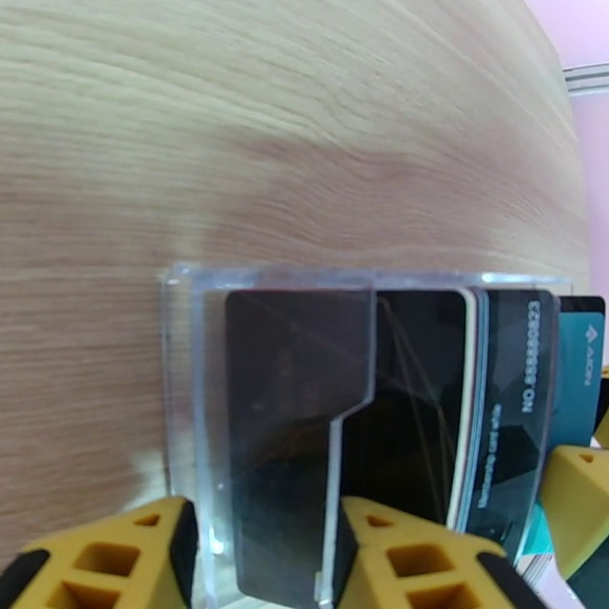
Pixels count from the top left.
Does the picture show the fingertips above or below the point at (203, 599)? above
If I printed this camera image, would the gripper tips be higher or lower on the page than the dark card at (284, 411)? lower
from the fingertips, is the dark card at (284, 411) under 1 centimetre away no
